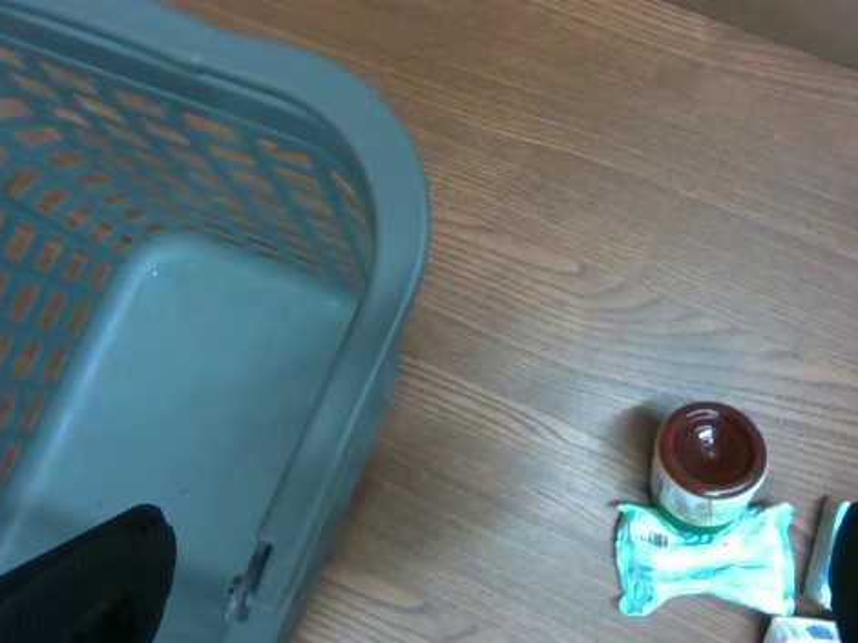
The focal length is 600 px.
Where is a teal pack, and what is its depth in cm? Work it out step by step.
Position in the image: (731, 563)
Endpoints: (617, 559), (793, 559)
Apparent size = 793 - 617 = 176 px
Actual size ≈ 11.9 cm
Distance from the camera = focal length * actual size / apparent size = 600 * 11.9 / 176 = 40.6 cm
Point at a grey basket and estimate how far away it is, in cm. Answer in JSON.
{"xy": [163, 207], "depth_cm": 40.5}
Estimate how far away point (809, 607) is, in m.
0.42
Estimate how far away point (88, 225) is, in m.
0.40
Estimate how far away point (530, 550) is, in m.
0.44
